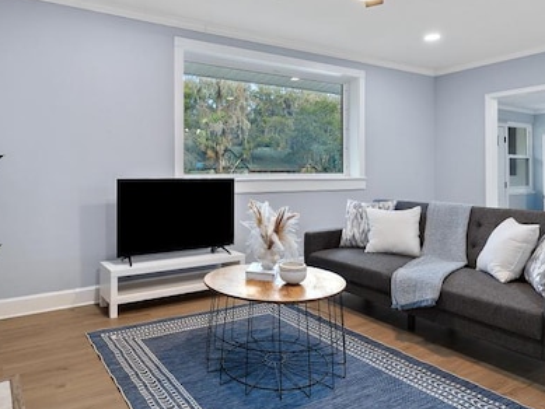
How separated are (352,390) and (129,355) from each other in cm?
133

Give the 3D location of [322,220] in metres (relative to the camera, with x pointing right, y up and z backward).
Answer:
(0.58, -0.18, -5.16)

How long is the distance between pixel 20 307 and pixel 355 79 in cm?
442

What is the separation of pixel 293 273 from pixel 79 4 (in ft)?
9.24

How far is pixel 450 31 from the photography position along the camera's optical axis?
456 centimetres

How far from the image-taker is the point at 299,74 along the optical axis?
16.6 ft

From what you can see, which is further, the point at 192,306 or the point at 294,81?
the point at 294,81

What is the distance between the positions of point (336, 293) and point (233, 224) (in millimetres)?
1891

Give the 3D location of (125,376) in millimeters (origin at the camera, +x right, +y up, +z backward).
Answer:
(-821, -948, -2399)

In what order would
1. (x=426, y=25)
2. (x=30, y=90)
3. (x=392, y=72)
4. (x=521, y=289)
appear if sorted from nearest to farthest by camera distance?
1. (x=521, y=289)
2. (x=30, y=90)
3. (x=426, y=25)
4. (x=392, y=72)

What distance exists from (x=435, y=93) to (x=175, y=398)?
18.5 ft

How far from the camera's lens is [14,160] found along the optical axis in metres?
3.20

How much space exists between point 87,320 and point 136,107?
183cm

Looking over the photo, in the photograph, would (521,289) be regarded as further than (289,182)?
No

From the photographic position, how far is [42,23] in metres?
3.25

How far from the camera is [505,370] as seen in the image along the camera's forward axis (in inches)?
105

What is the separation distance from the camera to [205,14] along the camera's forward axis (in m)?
3.84

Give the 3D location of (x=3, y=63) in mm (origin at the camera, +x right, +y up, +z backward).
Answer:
(-2067, 1082, -3109)

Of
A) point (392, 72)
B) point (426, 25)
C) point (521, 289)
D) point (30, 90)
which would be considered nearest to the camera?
point (521, 289)

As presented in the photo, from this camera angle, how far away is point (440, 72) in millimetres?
6231

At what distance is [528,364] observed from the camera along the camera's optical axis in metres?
2.74

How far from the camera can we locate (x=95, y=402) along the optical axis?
2139 mm

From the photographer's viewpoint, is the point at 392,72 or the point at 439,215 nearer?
the point at 439,215
